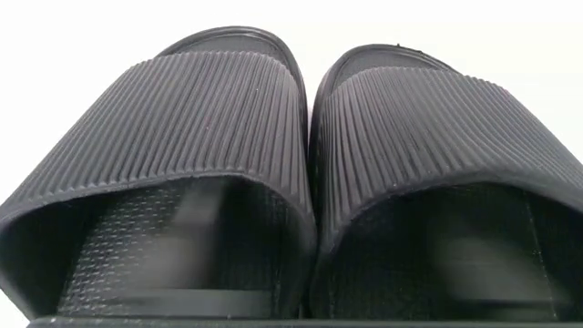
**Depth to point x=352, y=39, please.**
23.4cm

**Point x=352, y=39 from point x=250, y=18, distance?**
8.1cm

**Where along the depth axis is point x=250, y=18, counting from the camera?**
22.9cm

